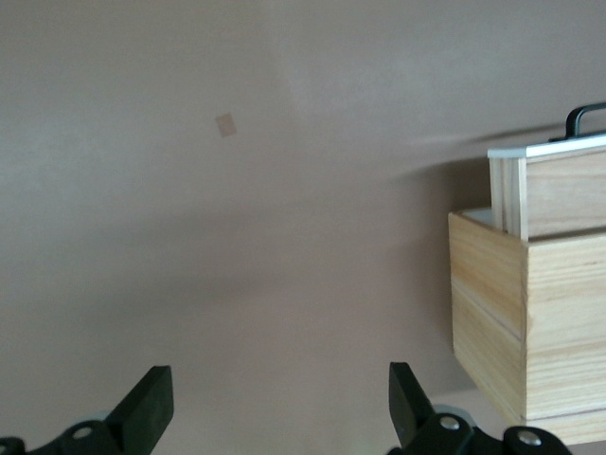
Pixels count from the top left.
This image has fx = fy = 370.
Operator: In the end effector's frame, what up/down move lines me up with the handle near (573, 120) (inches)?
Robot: up 6.3
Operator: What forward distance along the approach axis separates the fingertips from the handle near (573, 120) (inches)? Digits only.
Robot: 9.4
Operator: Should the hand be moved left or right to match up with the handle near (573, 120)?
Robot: right
